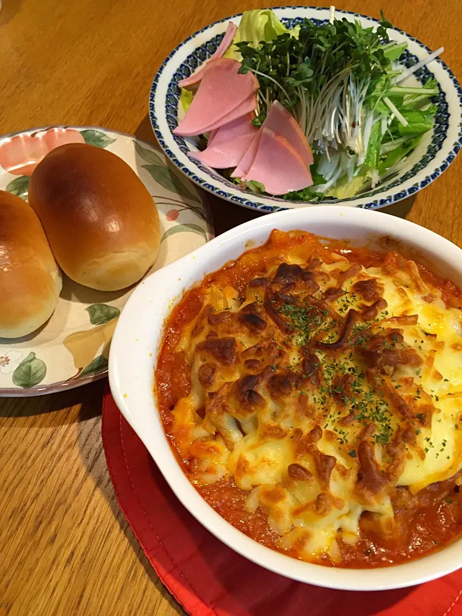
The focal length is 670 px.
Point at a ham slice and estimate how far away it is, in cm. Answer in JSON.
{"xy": [219, 98], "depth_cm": 43.9}
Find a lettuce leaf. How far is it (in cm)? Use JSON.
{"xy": [255, 30], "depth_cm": 46.8}
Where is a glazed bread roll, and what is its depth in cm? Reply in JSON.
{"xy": [95, 216], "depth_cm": 38.5}
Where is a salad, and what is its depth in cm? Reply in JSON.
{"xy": [307, 107], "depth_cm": 44.1}
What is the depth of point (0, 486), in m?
0.343
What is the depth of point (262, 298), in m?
0.329
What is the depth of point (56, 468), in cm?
34.7
